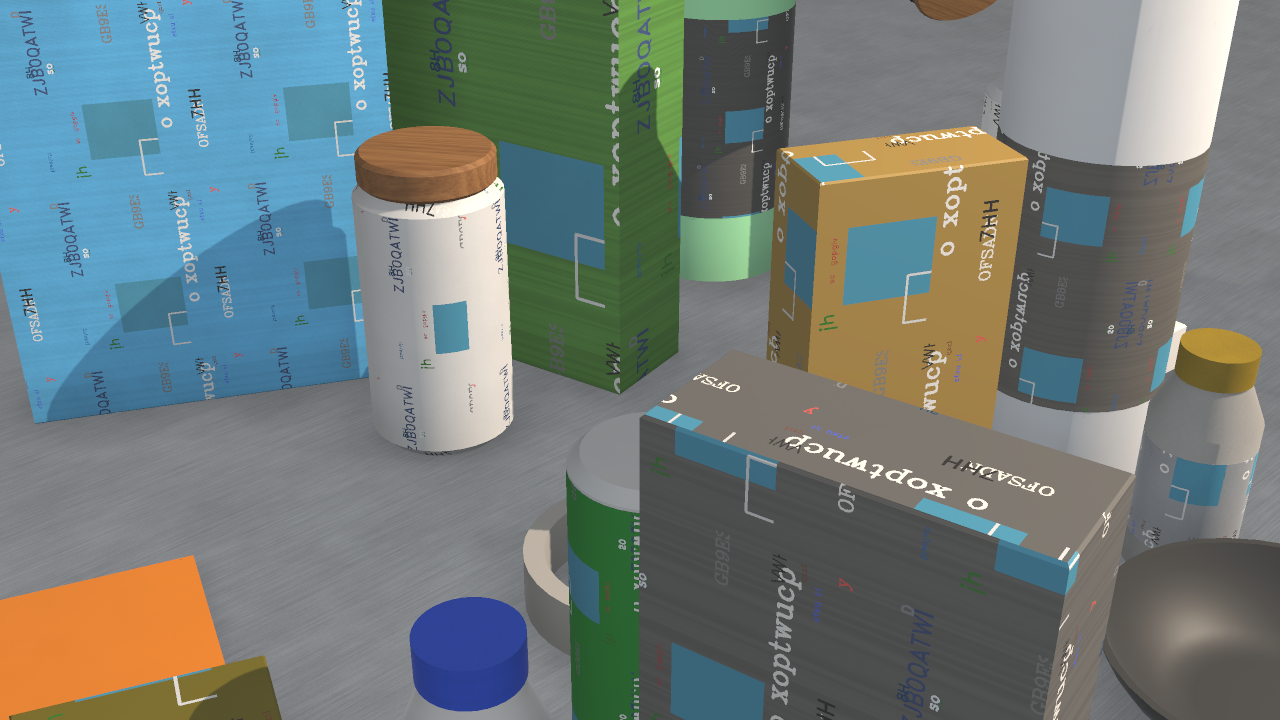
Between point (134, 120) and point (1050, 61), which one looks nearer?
point (1050, 61)

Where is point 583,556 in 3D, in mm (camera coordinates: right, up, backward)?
(-17, -58, -429)

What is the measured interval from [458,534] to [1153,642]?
0.285 meters

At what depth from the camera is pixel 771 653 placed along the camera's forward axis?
0.332 m

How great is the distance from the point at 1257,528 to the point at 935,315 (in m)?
0.199

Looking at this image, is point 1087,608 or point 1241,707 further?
point 1241,707

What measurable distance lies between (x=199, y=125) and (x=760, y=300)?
1.070 feet

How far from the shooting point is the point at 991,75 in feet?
3.970

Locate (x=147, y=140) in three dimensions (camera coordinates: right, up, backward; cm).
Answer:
(-22.4, 10.0, -65.7)

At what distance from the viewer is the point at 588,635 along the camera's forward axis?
0.441 meters

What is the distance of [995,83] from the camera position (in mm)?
788

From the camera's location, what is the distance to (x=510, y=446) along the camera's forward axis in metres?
0.687

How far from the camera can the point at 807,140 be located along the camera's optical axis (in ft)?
3.501

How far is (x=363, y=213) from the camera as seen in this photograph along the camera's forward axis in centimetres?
62.7

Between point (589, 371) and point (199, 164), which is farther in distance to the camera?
point (589, 371)

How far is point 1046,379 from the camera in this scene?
0.635m

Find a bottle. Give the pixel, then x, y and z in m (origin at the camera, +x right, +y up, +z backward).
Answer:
[1198, 444], at (0.216, -0.033, -0.560)

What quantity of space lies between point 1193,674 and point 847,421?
286 mm
